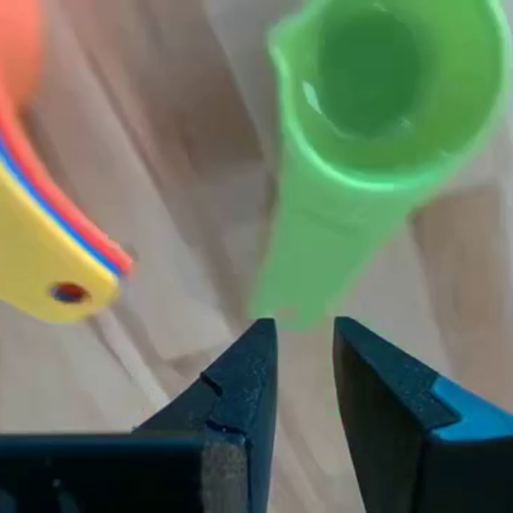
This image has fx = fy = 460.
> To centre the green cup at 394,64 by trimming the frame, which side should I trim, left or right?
left
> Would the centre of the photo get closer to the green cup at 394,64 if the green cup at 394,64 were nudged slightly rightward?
no
